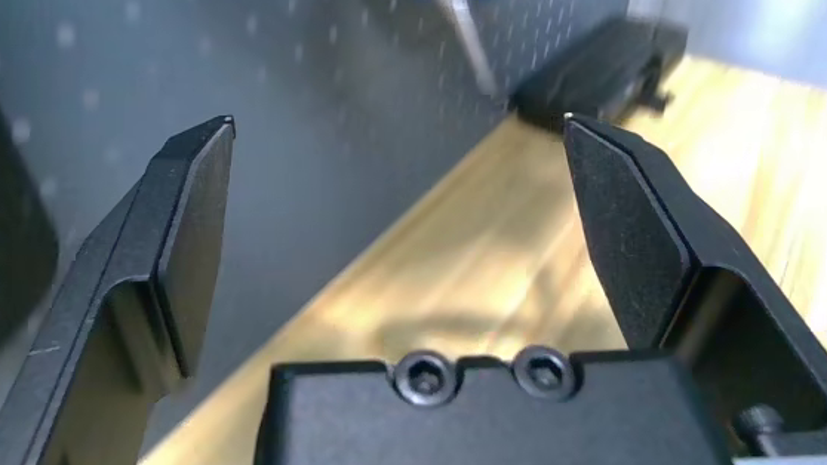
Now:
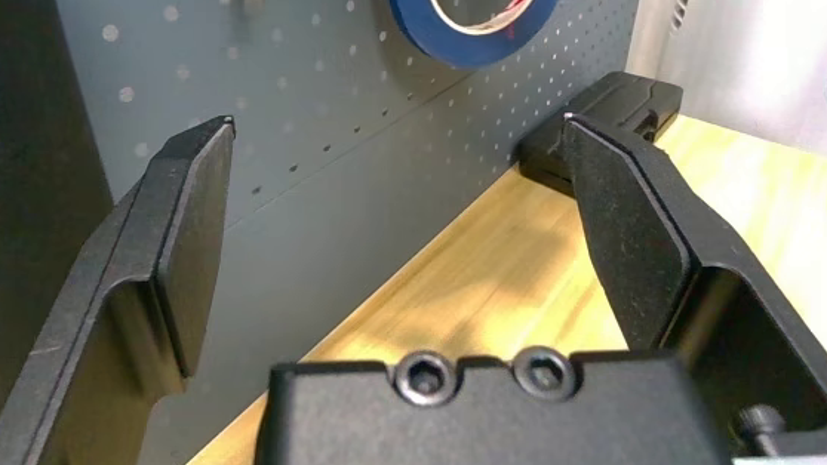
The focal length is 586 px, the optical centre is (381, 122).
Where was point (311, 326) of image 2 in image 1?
[301, 287]
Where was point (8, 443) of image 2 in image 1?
on the gripper
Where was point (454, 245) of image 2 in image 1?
[450, 198]
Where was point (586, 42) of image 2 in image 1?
out of view
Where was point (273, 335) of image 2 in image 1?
[259, 298]
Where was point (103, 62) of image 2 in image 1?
[31, 1]
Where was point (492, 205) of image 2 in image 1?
[490, 156]
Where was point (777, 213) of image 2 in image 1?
[786, 155]
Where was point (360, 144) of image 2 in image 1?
[343, 93]
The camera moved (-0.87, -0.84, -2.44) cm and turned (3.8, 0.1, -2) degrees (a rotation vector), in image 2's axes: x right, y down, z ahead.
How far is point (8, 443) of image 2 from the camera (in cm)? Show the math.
In image 1: it moves with the camera, so can't triangulate
Depth by eye ≈ 5.9 cm
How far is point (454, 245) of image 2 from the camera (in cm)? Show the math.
In image 1: (450, 198)
Lens distortion: small
With the camera's turn undone = (450, 198) rotated by (-3.8, -0.1, 2) degrees = (446, 240)
Parallax in x = 446 − 454 = -8 px, too small to triangulate
Depth by eye ≈ 47.2 cm
